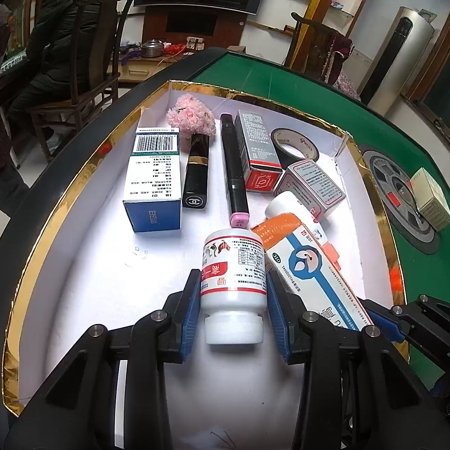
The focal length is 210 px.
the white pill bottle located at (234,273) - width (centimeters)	3
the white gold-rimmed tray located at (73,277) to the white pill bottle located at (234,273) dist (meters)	0.10
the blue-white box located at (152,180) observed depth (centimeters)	11
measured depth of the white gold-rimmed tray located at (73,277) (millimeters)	103
